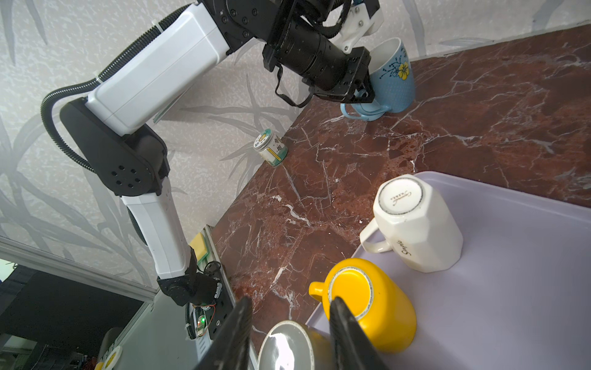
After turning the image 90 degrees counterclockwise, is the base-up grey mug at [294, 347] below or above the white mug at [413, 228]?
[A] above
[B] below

B

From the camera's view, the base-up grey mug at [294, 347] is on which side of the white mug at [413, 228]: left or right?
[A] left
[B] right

A

